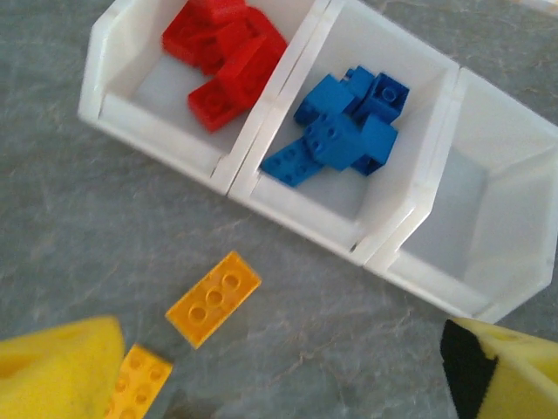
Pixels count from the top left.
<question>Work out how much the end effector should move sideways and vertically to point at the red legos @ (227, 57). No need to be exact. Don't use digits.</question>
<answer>Left: forty-two millimetres, up: sixty-three millimetres.</answer>
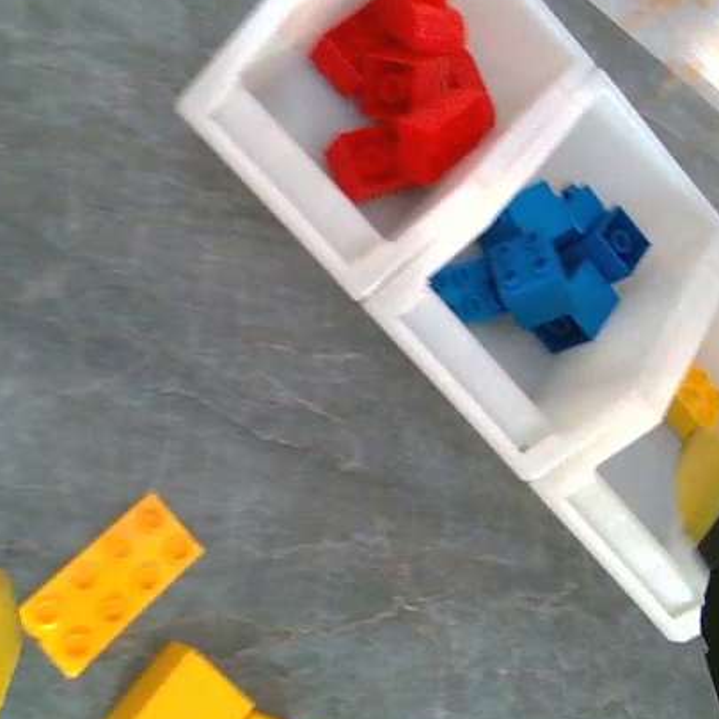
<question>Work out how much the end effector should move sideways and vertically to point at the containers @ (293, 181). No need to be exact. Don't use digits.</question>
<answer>Left: twenty-eight millimetres, up: one millimetre.</answer>
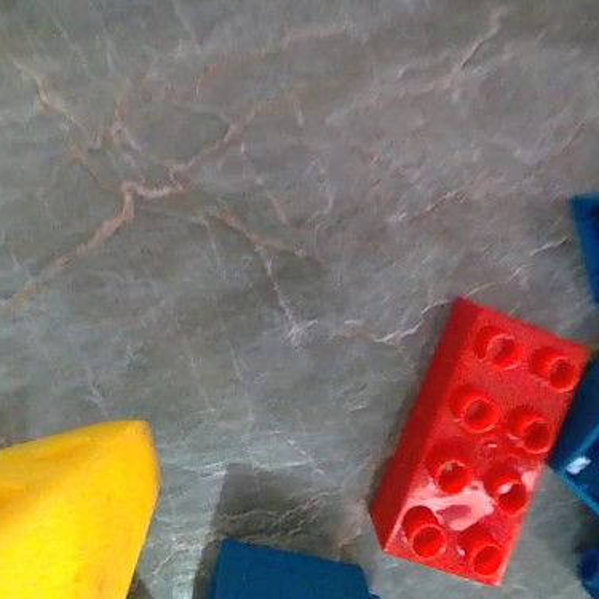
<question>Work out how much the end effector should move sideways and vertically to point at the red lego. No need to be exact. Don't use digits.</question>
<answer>Right: twenty-two millimetres, down: forty-seven millimetres.</answer>
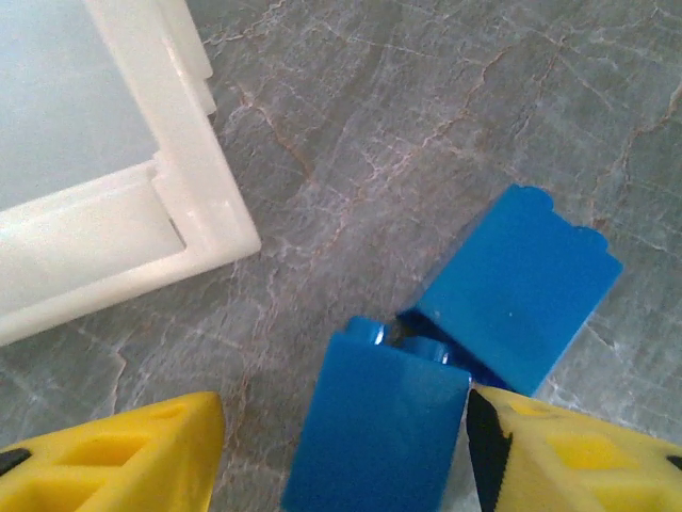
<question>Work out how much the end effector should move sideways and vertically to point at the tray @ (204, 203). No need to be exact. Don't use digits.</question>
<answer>Left: twenty-eight millimetres, up: forty-four millimetres.</answer>
